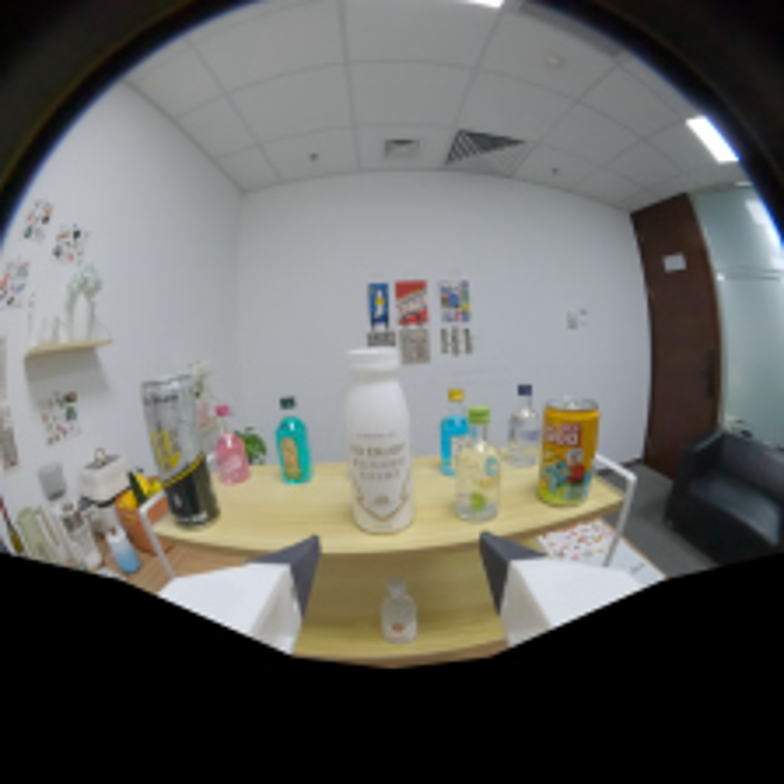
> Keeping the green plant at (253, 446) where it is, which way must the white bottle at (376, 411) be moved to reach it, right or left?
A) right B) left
B
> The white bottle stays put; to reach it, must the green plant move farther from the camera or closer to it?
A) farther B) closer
B
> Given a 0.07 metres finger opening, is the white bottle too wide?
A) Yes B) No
B
